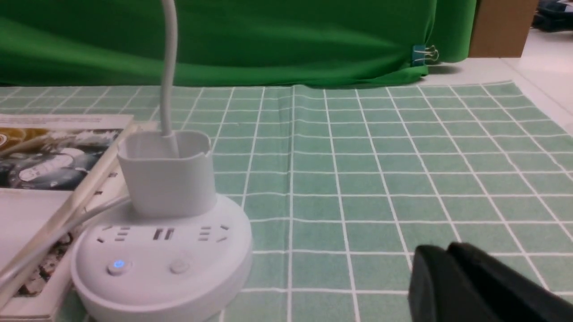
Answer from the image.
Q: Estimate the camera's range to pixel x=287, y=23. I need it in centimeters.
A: 62.7 cm.
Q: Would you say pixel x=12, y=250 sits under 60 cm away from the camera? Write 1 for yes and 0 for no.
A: 1
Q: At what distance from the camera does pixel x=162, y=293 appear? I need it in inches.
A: 10.8 in.
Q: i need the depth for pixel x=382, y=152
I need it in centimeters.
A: 48.0 cm.
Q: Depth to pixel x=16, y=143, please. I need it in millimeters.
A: 431 mm.
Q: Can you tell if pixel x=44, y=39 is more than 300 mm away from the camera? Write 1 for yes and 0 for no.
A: 1
